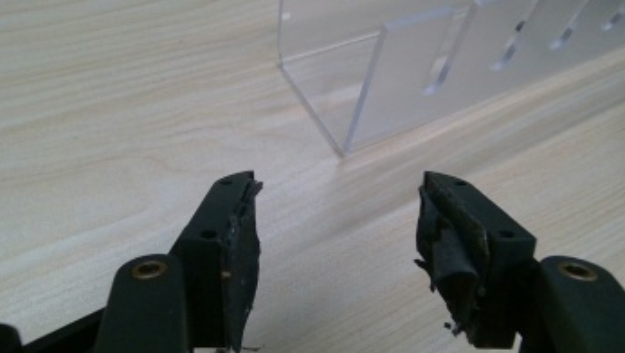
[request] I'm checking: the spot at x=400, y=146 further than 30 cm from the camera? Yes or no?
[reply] no
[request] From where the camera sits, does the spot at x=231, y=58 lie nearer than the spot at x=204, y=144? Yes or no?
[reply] no
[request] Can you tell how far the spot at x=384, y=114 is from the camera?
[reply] 15.4 cm
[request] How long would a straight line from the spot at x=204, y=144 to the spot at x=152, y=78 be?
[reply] 4.8 cm
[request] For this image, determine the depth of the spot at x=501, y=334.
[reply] 7.8 cm
